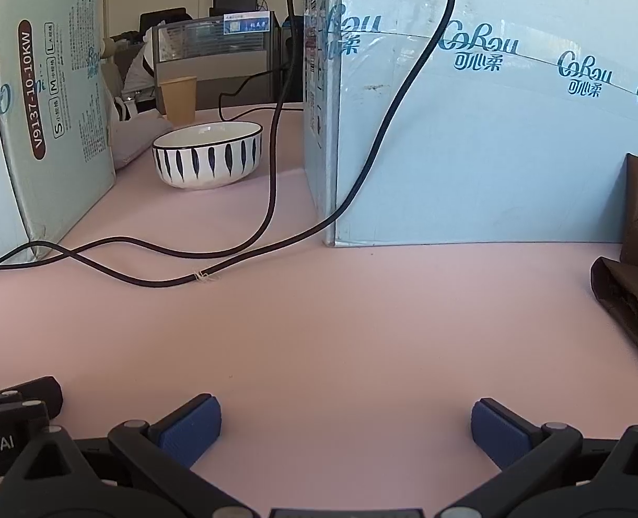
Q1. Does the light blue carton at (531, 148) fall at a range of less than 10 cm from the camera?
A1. nope

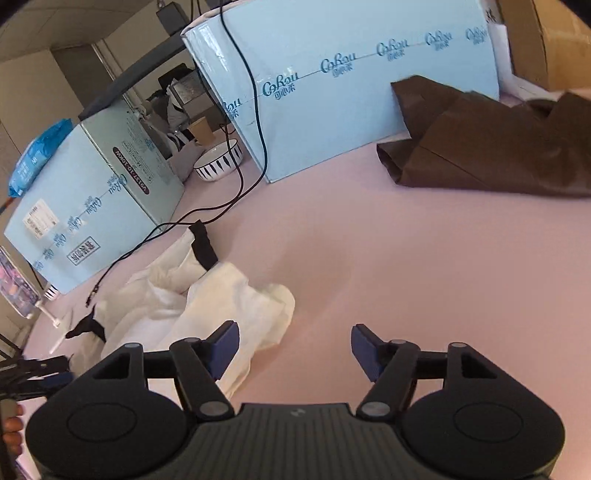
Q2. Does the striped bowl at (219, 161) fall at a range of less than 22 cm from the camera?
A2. nope

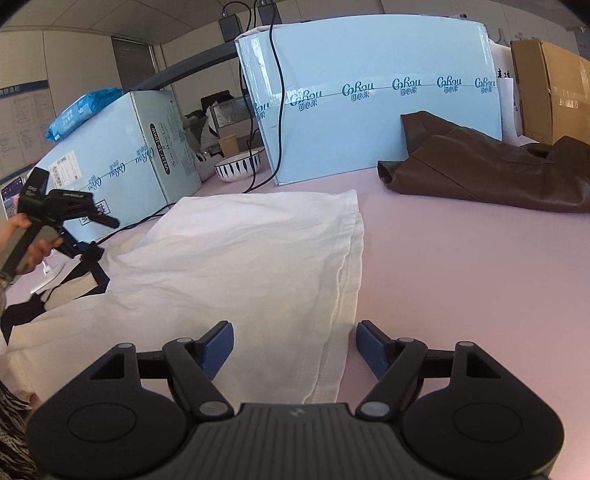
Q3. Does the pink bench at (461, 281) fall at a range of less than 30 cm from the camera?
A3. yep

